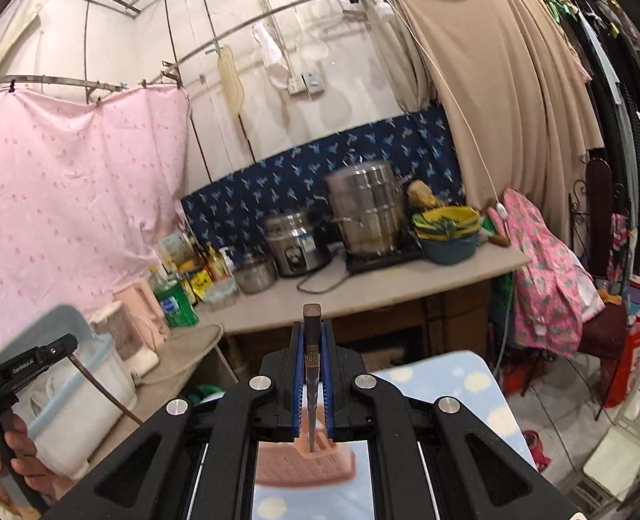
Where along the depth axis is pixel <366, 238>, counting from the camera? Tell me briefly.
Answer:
94.1cm from the camera.
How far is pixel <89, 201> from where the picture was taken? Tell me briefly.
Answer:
73.0cm or so.
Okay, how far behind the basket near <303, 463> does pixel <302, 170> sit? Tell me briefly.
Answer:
About 92.1cm.
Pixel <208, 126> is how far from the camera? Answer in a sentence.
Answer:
Pixel <208, 126> sits about 127.5cm away.
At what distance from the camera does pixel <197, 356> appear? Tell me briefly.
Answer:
67.9cm.
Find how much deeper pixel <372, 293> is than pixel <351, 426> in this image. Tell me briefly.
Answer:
Around 75.7cm, I think.
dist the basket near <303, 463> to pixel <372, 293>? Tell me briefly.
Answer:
58.0cm or so.
